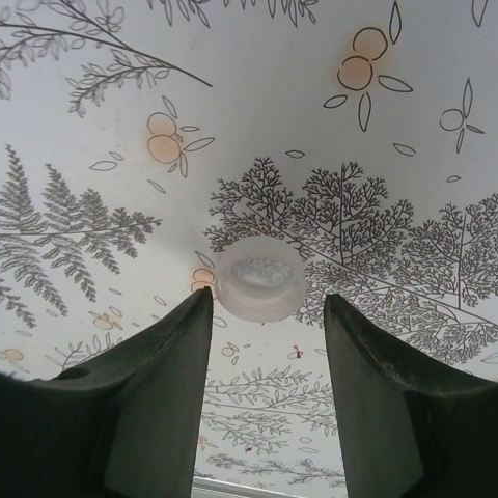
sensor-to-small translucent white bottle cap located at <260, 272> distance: 6.1 inches
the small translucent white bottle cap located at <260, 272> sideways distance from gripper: left by 0.1 inches
